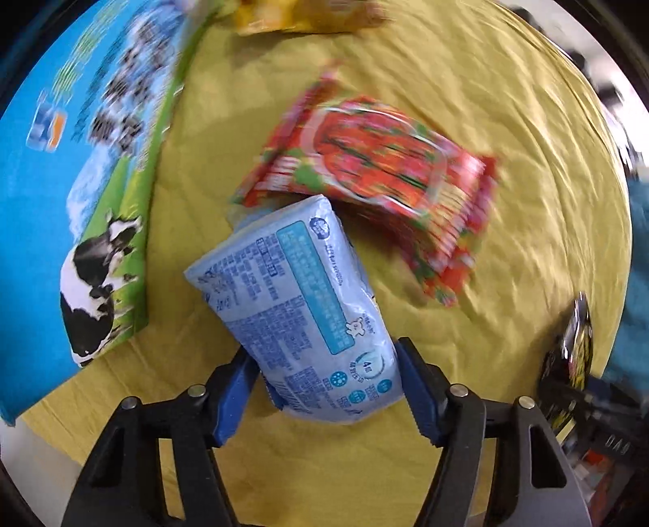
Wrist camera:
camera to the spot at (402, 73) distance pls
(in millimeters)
About 93 millimeters
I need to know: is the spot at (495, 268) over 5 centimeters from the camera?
Yes
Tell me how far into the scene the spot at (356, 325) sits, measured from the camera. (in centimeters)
About 8.2 centimeters
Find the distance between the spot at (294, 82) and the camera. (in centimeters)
About 9.4 centimeters
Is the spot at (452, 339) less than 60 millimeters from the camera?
No
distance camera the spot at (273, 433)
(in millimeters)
About 108 millimeters
